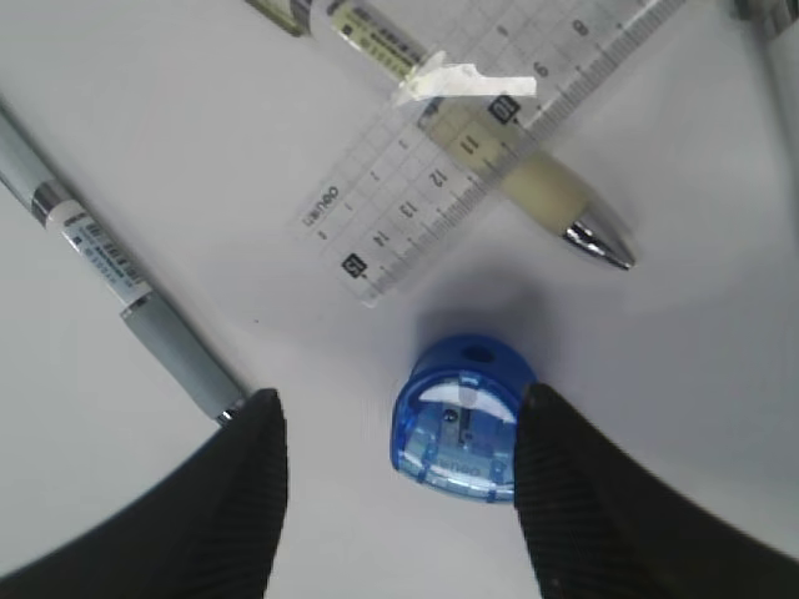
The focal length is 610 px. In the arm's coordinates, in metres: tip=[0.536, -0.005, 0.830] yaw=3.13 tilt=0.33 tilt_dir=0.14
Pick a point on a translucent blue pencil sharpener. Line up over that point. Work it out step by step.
Translucent blue pencil sharpener: at (456, 411)
Spot straight below the gripper: (445, 305)
Gap right in the picture: about 0.008 m
Gap up in the picture: about -0.018 m
Picture right, in the arm's axes = (cos(yaw), sin(yaw)) = (cos(3.13), sin(3.13)) = (-1.000, 0.012)
Picture up, in the arm's axes = (-sin(yaw), cos(yaw)) = (-0.012, -1.000)
Move = gap right * picture right + gap up * picture up = 0.008 * (-1.000, 0.012) + (-0.018) * (-0.012, -1.000) = (-0.008, 0.018) m
Goal = tip + move = (0.536, -0.005) + (-0.008, 0.018) = (0.528, 0.013) m
Distance to move = sqrt((-0.008)^2 + 0.018^2) = 0.01970 m
Lined up already (within 0.02 m)? 0.01970 < 0.02, so yes
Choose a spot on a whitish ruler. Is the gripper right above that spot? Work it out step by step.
Whitish ruler: at (395, 196)
Spot straight below the gripper: (445, 305)
Gap right in the picture: about -0.010 m
Gap up in the picture: about 0.031 m
Picture right, in the arm's axes = (cos(yaw), sin(yaw)) = (cos(3.13), sin(3.13)) = (-1.000, 0.012)
Picture up, in the arm's axes = (-sin(yaw), cos(yaw)) = (-0.012, -1.000)
Move = gap right * picture right + gap up * picture up = -0.010 * (-1.000, 0.012) + 0.031 * (-0.012, -1.000) = (0.010, -0.031) m
Goal = tip + move = (0.536, -0.005) + (0.010, -0.031) = (0.546, -0.036) m
Distance to move = sqrt(0.010^2 + (-0.031)^2) = 0.033 m
Lined up (within 0.02 m)? 0.033 >= 0.02, so no
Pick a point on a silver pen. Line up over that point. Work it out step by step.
Silver pen: at (151, 318)
Spot straight below the gripper: (445, 305)
Gap right in the picture: about -0.083 m
Gap up in the picture: about -0.014 m
Picture right, in the arm's axes = (cos(yaw), sin(yaw)) = (cos(3.13), sin(3.13)) = (-1.000, 0.012)
Picture up, in the arm's axes = (-sin(yaw), cos(yaw)) = (-0.012, -1.000)
Move = gap right * picture right + gap up * picture up = -0.083 * (-1.000, 0.012) + (-0.014) * (-0.012, -1.000) = (0.083, 0.013) m
Goal = tip + move = (0.536, -0.005) + (0.083, 0.013) = (0.619, 0.008) m
Distance to move = sqrt(0.083^2 + 0.013^2) = 0.084 m
Lined up already (within 0.02 m)? 0.084 >= 0.02, so no
